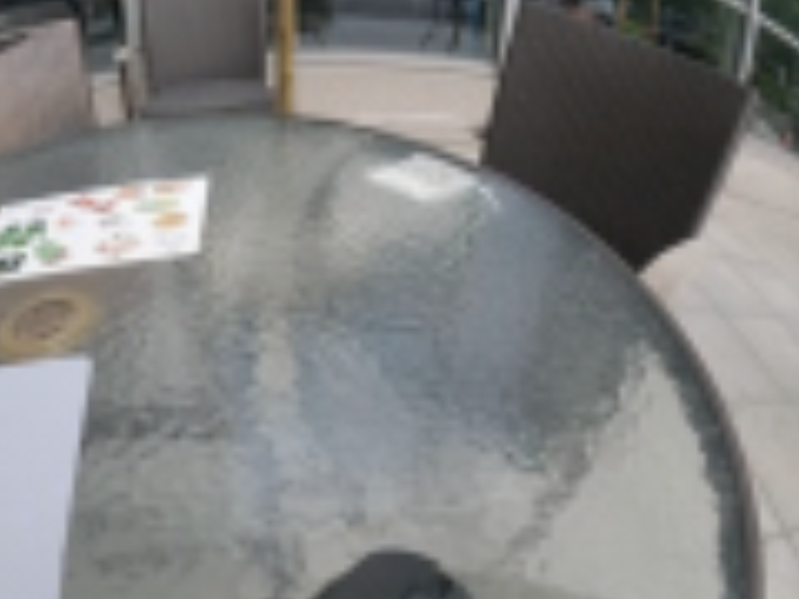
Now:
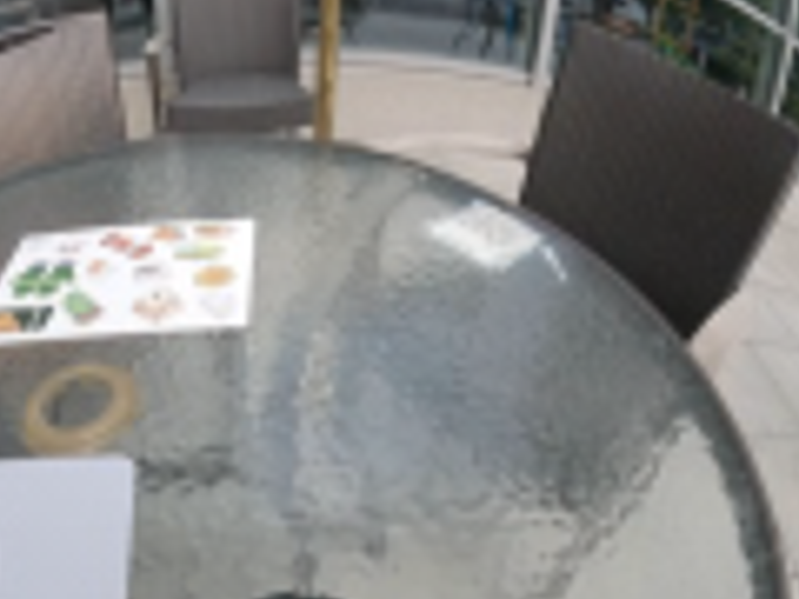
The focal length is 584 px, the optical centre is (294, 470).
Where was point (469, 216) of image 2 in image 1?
[410, 163]
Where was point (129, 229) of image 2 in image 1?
[96, 191]
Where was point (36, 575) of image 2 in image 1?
out of view
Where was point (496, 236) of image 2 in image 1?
[435, 177]
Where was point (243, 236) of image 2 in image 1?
[197, 188]
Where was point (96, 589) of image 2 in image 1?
[50, 459]
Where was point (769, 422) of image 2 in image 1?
[748, 387]
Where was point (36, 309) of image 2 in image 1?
[10, 258]
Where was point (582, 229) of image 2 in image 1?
[540, 197]
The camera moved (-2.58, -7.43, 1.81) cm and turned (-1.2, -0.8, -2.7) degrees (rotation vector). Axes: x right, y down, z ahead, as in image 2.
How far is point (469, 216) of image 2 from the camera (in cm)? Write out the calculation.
Match in image 1: (410, 163)
Lens distortion: too large to triangulate
Estimated depth ≈ 49.3 cm
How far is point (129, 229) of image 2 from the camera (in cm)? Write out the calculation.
Match in image 1: (96, 191)
Lens distortion: too large to triangulate
Estimated depth ≈ 47.0 cm
